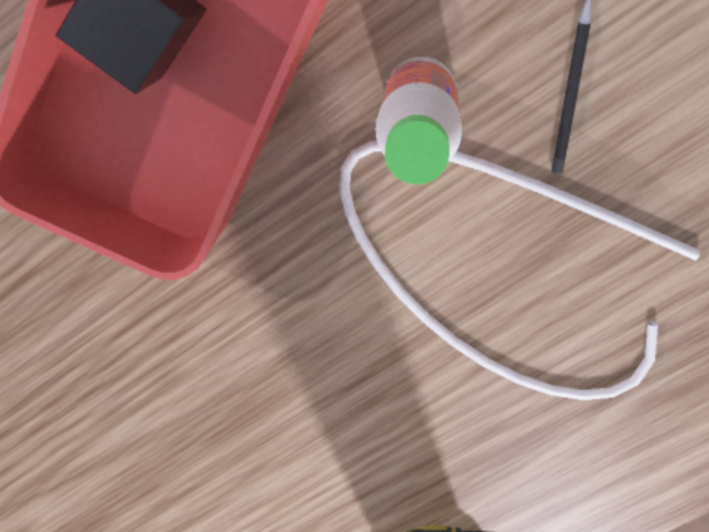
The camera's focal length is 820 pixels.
The estimated depth of the spot at (338, 180) from the camera is 52.5 cm.
The estimated depth of the bin seen at (149, 143) from the camera is 52.3 cm.
The estimated depth of the pen seen at (571, 89) from the camera is 48.1 cm.
The estimated depth of the spot at (604, 21) from the camera is 47.1 cm.
